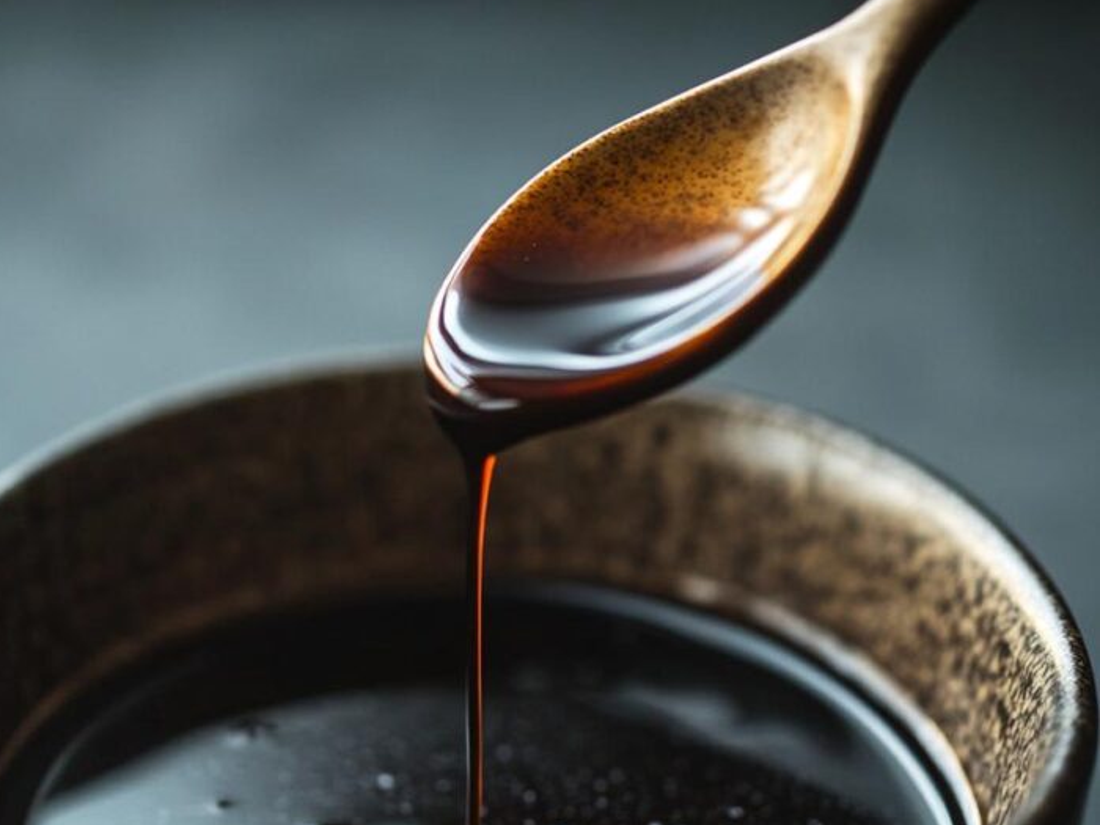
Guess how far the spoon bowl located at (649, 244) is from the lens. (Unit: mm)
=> 388
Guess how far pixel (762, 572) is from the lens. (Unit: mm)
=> 437
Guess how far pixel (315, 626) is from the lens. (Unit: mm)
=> 441
